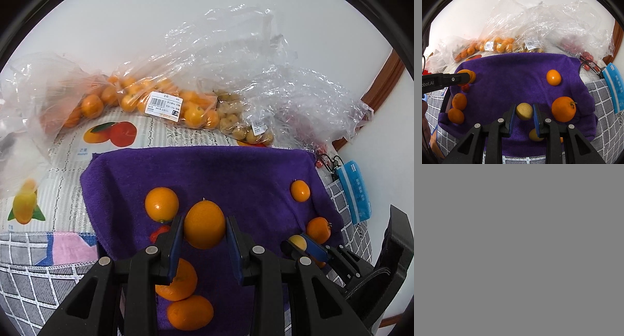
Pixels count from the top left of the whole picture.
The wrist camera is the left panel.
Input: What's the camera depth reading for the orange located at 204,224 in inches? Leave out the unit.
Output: 4.1
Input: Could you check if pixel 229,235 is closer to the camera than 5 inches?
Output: Yes
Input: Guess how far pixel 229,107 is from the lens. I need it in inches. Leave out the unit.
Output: 9.7
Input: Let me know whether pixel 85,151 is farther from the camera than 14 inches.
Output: No
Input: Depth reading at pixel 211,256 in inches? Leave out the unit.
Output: 6.1
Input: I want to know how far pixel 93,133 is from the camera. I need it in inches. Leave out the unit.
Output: 7.3
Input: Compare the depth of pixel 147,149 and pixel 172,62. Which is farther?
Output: pixel 172,62
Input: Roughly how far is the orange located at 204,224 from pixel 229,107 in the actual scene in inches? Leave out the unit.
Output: 8.4
